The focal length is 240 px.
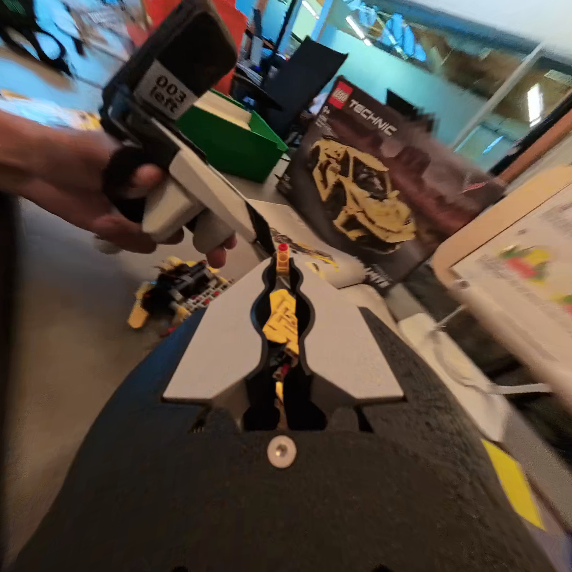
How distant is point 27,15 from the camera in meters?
0.517

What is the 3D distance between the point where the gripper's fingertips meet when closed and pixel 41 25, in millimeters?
941

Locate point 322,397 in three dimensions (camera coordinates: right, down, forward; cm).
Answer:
(1.1, 3.3, 7.0)

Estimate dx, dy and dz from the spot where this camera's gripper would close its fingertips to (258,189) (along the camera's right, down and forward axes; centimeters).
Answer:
(-6.5, -21.5, 41.7)

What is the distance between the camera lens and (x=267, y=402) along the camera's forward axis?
0.639 feet

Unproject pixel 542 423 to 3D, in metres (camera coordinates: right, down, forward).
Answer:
(1.982, 1.061, 1.851)

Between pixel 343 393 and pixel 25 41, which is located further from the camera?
pixel 25 41

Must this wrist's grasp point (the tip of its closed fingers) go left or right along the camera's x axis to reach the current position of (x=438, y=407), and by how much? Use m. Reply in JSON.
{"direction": "right", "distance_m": 0.040}

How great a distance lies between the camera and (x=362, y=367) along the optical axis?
0.072 m

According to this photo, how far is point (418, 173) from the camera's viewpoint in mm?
432

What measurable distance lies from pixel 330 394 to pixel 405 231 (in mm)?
468

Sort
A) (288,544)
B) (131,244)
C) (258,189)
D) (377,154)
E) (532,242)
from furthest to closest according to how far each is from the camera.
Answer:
(258,189)
(377,154)
(532,242)
(131,244)
(288,544)

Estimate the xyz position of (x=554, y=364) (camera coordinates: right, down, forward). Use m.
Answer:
(0.337, 0.099, 0.301)

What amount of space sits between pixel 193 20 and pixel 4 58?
51.7 cm

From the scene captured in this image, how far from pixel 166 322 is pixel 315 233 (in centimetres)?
41.1

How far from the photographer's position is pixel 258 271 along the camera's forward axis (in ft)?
0.387

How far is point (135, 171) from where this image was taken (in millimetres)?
151

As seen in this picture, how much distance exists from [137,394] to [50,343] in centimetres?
17.3

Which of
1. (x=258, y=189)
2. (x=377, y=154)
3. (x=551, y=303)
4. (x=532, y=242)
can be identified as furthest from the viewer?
(x=258, y=189)

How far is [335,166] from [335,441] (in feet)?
1.842

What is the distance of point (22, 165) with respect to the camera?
0.568 feet

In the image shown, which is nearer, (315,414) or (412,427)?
(412,427)

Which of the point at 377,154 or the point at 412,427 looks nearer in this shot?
the point at 412,427

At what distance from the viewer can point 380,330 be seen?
0.084 m

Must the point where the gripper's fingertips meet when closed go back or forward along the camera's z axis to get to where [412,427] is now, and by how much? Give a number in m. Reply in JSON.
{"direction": "back", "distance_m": 0.095}

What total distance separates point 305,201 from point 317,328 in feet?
1.768

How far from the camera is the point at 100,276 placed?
0.754 feet
